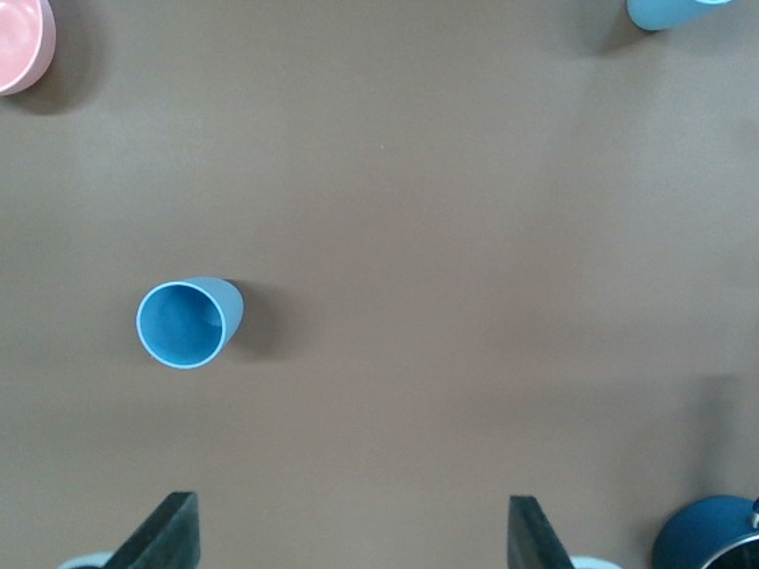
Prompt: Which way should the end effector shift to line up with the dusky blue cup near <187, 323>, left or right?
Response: left

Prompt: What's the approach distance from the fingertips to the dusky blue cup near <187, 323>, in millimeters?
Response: approximately 372 mm

